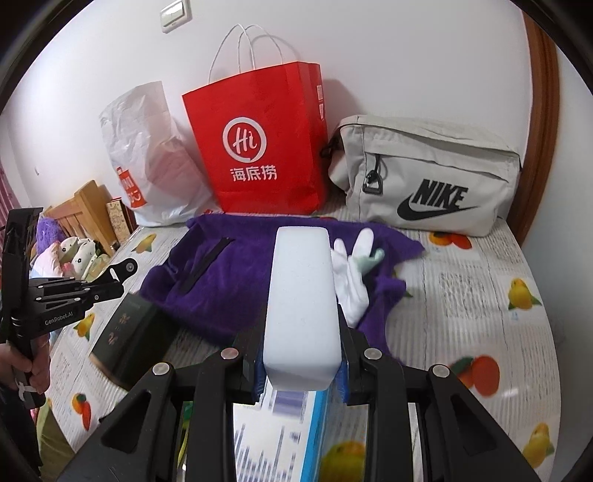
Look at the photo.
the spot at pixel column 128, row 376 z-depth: 180 millimetres
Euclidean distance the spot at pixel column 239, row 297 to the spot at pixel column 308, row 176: 223 millimetres
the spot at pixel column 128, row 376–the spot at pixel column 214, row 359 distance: 231 millimetres
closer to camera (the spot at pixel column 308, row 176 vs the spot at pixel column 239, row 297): the spot at pixel column 239, row 297
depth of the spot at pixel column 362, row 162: 340 millimetres
